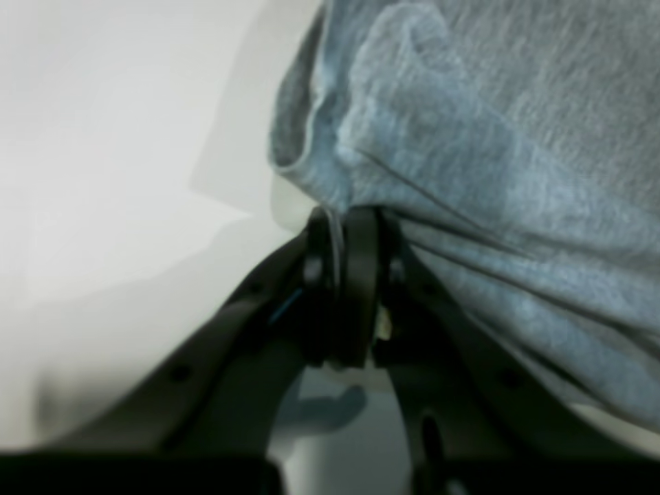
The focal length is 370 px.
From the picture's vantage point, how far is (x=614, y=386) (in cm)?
13.1

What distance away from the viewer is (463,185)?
0.121 m

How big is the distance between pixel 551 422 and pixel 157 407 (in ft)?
0.195

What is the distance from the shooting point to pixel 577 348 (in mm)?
129

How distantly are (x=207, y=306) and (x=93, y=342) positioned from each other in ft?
0.117

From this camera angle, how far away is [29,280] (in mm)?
116

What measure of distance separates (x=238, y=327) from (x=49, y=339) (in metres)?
0.084

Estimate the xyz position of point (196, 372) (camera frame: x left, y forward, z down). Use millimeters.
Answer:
(22, 64, 21)

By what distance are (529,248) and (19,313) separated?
164mm

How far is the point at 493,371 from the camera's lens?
0.064 m

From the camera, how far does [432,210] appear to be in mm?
122

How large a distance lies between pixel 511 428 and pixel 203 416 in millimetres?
46

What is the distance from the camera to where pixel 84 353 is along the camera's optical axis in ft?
0.401

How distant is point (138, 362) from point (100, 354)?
0.038 feet

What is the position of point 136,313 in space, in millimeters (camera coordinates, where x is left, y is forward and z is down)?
(62, 123, 21)

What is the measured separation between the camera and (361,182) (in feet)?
0.391

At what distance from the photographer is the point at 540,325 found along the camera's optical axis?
12.8 cm

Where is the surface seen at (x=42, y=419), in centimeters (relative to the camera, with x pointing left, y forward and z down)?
(9.0, 12.2, 5.4)
